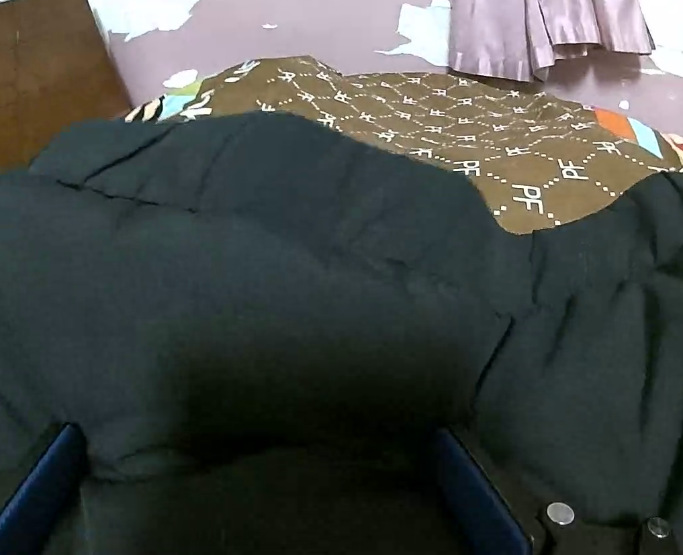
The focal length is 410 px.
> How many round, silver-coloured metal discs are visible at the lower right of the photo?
Two discs
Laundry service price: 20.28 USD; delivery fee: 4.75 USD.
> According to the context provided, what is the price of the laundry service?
20.28 USD
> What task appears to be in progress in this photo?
Handling or arranging a dark cloth
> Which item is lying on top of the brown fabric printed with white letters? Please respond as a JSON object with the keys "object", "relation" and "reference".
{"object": "dark cloth", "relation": "on", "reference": "brown patterned fabric"}
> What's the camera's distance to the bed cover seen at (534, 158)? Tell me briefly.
It's 0.367 m away.
